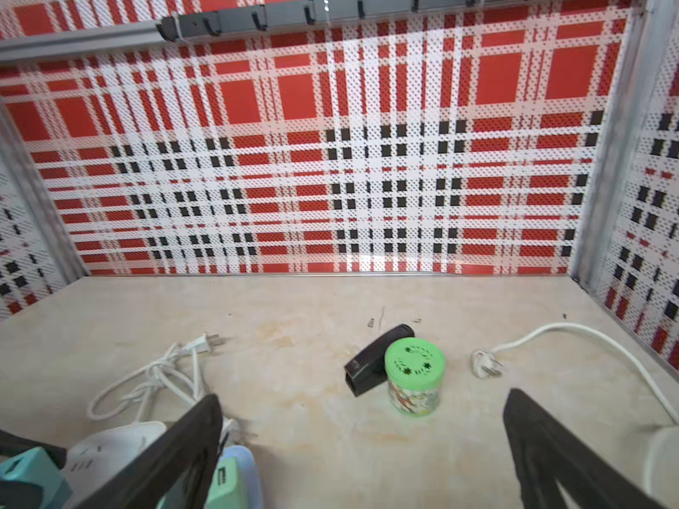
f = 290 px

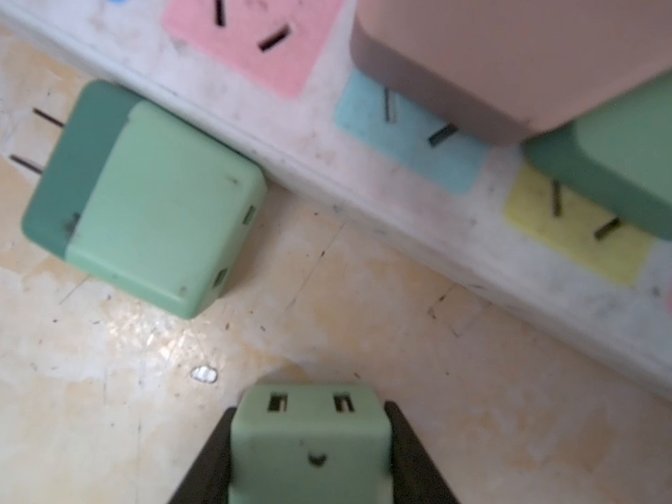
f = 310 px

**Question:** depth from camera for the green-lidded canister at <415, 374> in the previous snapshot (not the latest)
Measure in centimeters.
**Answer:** Its depth is about 31.2 cm.

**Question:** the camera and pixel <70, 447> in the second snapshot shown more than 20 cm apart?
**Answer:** no

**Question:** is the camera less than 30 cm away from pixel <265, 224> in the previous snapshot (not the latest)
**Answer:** no

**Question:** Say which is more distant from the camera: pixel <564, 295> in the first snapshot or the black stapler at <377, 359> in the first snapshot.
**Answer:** Probably pixel <564, 295> in the first snapshot.

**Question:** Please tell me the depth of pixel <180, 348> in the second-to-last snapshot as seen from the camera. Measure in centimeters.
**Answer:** Pixel <180, 348> in the second-to-last snapshot sits about 45.3 cm away.

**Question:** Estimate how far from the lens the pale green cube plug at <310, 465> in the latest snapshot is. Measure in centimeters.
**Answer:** Roughly 7.2 cm.

